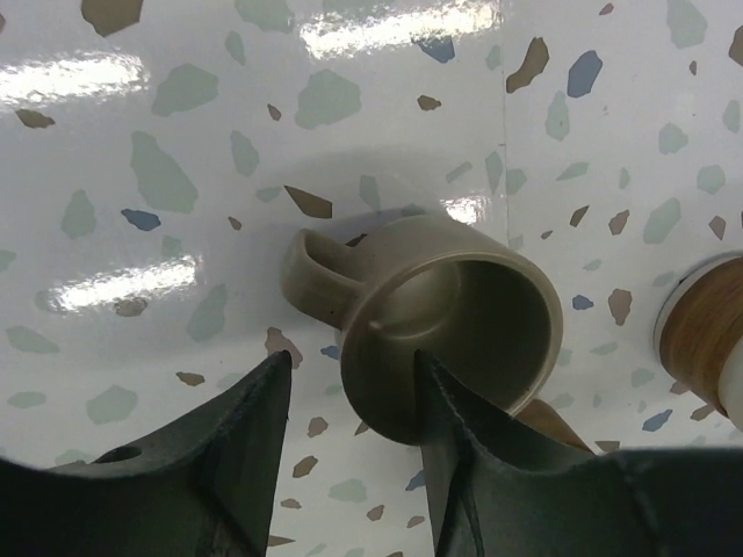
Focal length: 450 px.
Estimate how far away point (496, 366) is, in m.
0.153
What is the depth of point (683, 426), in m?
0.255
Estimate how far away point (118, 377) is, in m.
0.164
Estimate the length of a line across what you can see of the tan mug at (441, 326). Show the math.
True span ≈ 6.4 cm
Edges: (341, 340), (561, 310)
Span in the image = √((561 - 341)² + (340 - 310)²) = 222 px
